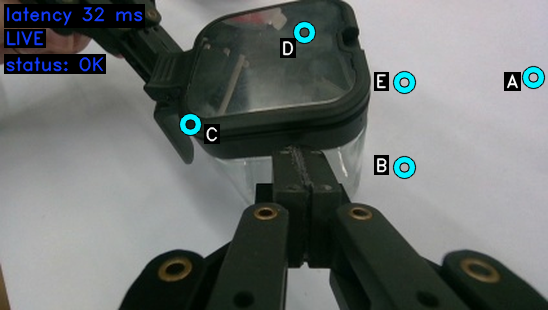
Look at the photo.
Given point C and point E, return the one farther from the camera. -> point E
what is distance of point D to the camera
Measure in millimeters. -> Its depth is about 125 millimetres.
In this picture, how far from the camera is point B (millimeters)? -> The camera is 169 millimetres from point B.
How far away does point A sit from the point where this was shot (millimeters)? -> The depth is 182 millimetres.
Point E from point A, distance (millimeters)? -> Roughly 78 millimetres.
